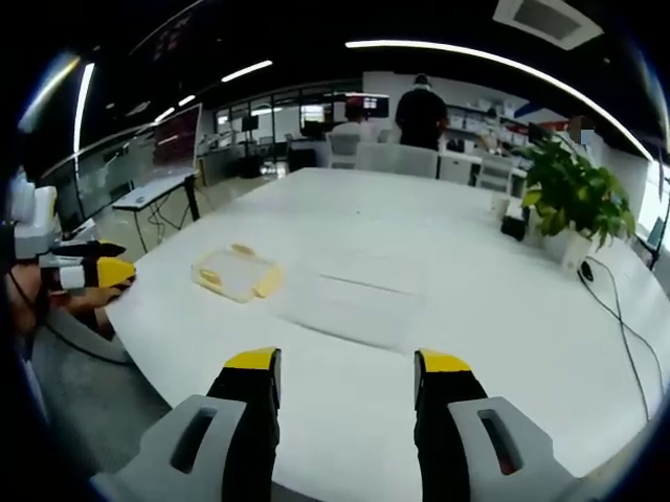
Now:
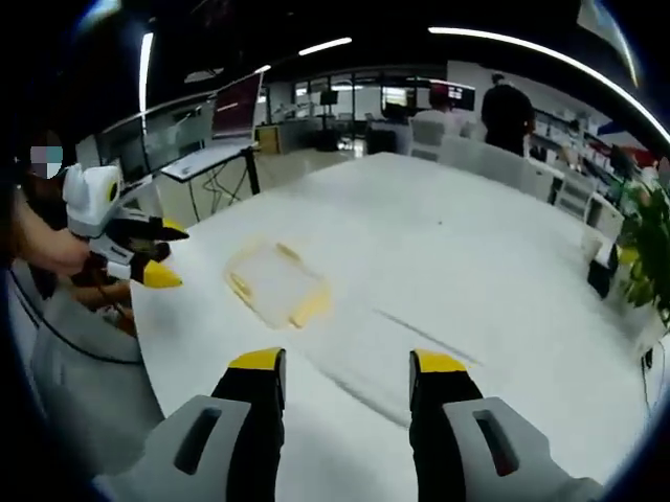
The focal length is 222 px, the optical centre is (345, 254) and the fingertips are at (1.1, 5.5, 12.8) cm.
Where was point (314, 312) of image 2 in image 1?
[273, 286]
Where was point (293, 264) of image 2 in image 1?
[248, 258]
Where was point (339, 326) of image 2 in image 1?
[295, 291]
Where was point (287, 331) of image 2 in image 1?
[254, 302]
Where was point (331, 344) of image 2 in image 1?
[291, 303]
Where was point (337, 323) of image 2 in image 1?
[293, 289]
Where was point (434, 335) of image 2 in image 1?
[374, 284]
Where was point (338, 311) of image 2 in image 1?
[291, 281]
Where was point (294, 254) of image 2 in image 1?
[248, 250]
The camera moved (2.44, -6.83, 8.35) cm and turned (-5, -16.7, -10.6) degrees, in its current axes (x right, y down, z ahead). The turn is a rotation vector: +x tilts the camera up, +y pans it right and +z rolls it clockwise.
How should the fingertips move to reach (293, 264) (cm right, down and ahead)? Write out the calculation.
Match in image 1: (248, 258)
Lens distortion: small
With the camera's turn undone = (248, 258) rotated by (5, 16.7, 10.6) degrees = (320, 228)
Shift in y = 228 - 264 = -36 px
Pixels from centre = 228 - 254 = -26 px
Depth = (focal length * move down - pixels from centre * move ahead) / shift = (222 * (-6.83) - (-26) * 8.35) / (-36) = (-1516.26 - (-217.1)) / (-36) = -1299.16 / (-36) = 36.1 cm
Right of the camera = (x - centre x) * depth / focal length = (293 - 345) * 36.1 / 222 = -8.5 cm
Down from the camera = (y - centre y) * depth / focal length = (264 - 254) * 36.1 / 222 = 1.6 cm
Offset = (right, down, depth) - fingertips = (-8.5, 1.6, 36.1) - (1.1, 5.5, 12.8) = (-9.6, -3.9, 23.3) cm
Between the fingers? no
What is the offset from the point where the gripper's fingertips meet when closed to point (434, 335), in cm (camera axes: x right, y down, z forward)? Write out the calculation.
Match in image 1: (374, 284)
Lens distortion: too large to triangulate
Depth by eye ≈ 24.3 cm
Right of the camera ≈ 11.0 cm
Down from the camera ≈ 9.9 cm
Offset = (right, down, depth) - fingertips = (11.0, 9.9, 24.3) - (1.1, 5.5, 12.8) = (9.9, 4.4, 11.5) cm
Between the fingers? no
